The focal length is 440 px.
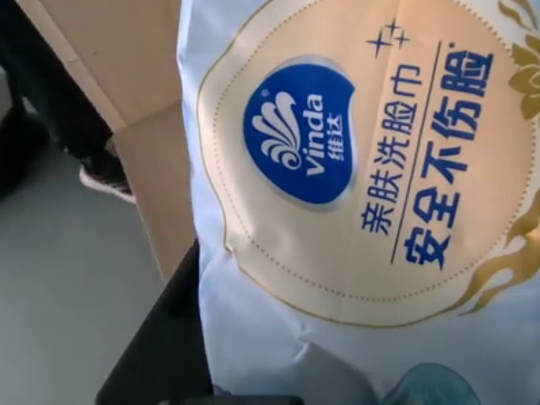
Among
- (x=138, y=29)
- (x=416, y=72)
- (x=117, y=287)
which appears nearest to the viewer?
(x=416, y=72)

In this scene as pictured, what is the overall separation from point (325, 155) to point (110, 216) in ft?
4.817

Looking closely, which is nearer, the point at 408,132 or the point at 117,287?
the point at 408,132

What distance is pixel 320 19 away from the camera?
2.58 inches

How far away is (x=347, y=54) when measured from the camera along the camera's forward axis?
65mm

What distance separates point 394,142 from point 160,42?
58.9cm

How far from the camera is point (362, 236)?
0.222ft

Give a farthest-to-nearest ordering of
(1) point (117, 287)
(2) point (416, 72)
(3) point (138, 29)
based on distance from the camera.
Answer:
(1) point (117, 287), (3) point (138, 29), (2) point (416, 72)

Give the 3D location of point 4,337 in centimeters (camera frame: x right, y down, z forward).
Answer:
(-69.4, 36.0, 127.3)

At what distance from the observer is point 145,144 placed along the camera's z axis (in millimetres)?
630

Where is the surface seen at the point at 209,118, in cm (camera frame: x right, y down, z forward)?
(-1.0, -1.4, 7.4)

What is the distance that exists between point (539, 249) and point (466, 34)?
0.033m

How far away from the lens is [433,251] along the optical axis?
65 millimetres

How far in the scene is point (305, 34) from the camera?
0.219 ft

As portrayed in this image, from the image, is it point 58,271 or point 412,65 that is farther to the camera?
point 58,271

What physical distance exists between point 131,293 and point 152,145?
754mm

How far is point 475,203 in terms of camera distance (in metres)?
0.062

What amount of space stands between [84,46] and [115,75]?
0.050 m

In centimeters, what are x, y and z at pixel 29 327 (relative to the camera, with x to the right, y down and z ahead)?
(-63.4, 33.4, 127.4)

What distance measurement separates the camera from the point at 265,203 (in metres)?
0.072

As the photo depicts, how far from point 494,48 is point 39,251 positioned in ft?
5.060

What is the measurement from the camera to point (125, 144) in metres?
0.636

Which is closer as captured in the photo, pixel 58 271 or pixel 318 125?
pixel 318 125
